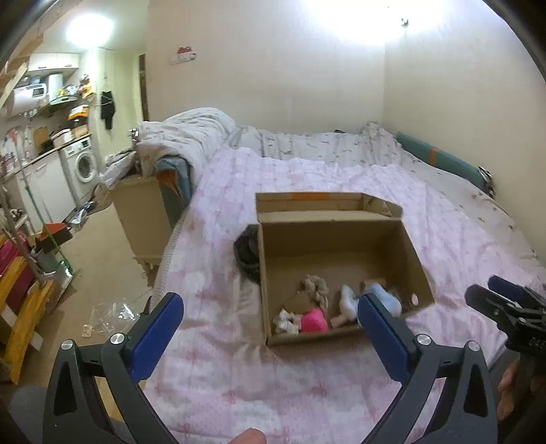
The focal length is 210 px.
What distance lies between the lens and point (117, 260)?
1.141 m

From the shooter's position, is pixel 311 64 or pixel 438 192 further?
pixel 311 64

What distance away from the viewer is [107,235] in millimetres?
1365

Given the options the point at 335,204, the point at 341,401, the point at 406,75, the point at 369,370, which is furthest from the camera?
the point at 406,75

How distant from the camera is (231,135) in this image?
106.2cm

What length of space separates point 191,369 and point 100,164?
3181 mm

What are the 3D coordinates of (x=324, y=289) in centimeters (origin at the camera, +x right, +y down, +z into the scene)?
(9.8, 10.5, 36.9)

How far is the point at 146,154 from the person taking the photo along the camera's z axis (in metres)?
0.508

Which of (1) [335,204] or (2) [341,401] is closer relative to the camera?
(2) [341,401]

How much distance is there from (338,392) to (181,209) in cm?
58.3

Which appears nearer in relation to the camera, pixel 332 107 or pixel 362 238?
pixel 362 238

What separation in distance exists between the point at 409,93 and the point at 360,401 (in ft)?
6.318

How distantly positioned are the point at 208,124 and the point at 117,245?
1.092m

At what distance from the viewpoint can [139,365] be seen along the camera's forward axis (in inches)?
2.28

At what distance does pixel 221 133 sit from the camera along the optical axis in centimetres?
107.7

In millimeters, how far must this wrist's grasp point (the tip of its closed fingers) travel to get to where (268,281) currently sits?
266

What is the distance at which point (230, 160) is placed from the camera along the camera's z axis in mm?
818

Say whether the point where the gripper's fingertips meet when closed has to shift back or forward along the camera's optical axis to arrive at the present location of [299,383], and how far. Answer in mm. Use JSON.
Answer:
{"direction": "forward", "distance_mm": 114}

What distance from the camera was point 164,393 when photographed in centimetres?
21.8

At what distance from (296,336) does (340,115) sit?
1857 millimetres

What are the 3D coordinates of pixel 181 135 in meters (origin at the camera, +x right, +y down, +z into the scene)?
(-0.339, -0.370, 0.691)

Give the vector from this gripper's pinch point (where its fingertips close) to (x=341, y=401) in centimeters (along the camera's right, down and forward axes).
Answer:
(10.1, 20.8, 8.6)

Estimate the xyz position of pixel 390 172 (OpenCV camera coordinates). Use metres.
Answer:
(0.646, -0.322, 0.967)

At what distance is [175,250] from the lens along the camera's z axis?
18.65 inches

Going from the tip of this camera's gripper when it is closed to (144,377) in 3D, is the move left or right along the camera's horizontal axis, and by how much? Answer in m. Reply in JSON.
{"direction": "left", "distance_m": 0.051}

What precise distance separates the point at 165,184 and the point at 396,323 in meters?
0.600

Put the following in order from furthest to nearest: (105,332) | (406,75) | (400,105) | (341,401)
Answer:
1. (400,105)
2. (406,75)
3. (105,332)
4. (341,401)
